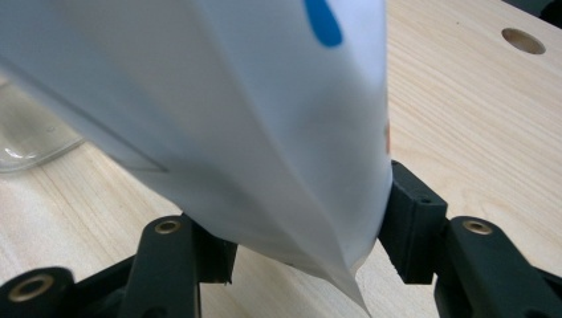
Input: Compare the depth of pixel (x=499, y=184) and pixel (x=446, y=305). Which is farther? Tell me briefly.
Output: Looks like pixel (x=499, y=184).
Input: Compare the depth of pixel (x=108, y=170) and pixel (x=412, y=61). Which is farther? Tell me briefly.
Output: Looks like pixel (x=412, y=61).
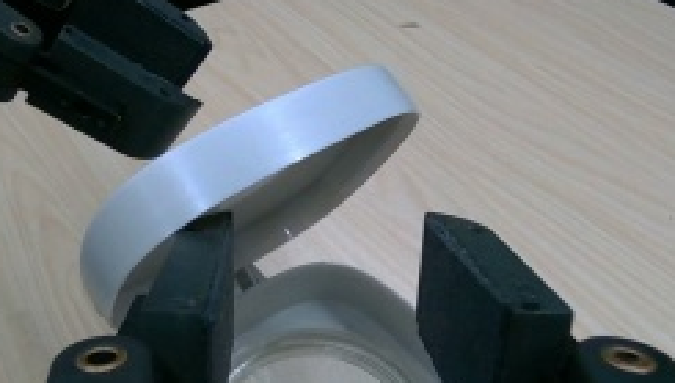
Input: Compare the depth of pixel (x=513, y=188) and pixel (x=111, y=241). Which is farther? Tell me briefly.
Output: Looks like pixel (x=513, y=188).
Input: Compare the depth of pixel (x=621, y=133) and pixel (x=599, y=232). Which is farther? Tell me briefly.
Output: Looks like pixel (x=621, y=133).
